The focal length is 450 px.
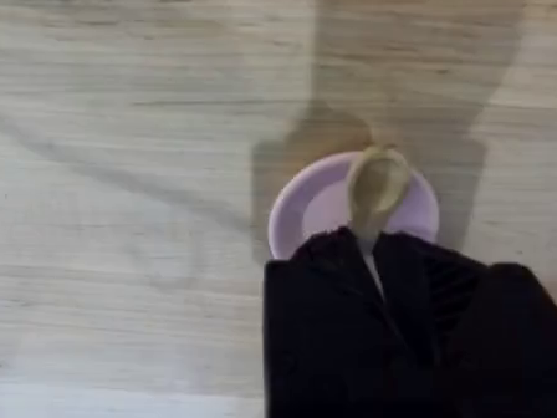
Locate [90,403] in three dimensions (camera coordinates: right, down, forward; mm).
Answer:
(-117, 121, 278)

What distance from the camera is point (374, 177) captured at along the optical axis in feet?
0.684

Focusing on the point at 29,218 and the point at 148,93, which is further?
the point at 29,218

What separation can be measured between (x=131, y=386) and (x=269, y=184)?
158 mm

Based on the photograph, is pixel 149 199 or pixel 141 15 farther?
pixel 149 199

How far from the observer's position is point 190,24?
0.575 ft

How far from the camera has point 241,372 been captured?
10.65 inches

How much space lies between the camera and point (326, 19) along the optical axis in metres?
0.177

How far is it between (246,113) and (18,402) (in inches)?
9.16

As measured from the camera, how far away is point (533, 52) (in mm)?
188

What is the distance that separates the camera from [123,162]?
201 millimetres

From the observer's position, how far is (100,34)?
6.89 inches

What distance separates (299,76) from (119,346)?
0.180 meters

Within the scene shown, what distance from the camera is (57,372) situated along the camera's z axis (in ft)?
0.864

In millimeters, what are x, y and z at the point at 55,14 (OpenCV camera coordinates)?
(-86, -75, 170)

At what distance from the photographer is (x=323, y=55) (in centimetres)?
18.4

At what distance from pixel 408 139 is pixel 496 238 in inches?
2.92

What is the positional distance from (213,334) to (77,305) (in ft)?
0.246

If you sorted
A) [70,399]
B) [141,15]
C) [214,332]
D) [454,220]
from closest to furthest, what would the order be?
[141,15]
[454,220]
[214,332]
[70,399]

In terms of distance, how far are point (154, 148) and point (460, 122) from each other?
13.5cm

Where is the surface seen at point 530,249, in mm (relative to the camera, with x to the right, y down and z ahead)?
(128, 21, 236)

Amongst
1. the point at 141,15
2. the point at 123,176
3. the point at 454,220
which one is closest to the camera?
the point at 141,15

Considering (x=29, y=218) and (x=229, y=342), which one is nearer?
(x=29, y=218)
